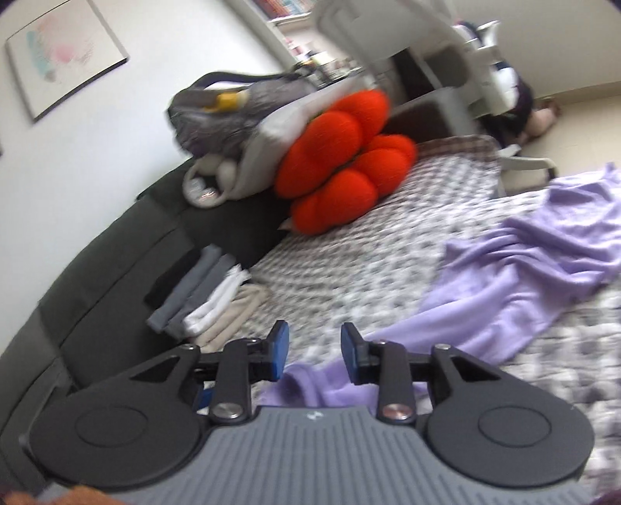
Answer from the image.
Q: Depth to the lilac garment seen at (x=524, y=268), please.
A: Depth: 204 millimeters.
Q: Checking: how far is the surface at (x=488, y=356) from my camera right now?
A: Roughly 183 millimeters.
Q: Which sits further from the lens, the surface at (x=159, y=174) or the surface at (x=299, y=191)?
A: The surface at (x=159, y=174), I'd say.
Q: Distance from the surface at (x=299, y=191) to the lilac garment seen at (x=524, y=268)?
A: Roughly 538 millimeters.
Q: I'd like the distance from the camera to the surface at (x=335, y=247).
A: Estimated at 555 millimeters.
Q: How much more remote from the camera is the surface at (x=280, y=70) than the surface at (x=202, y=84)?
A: By about 564 millimeters.
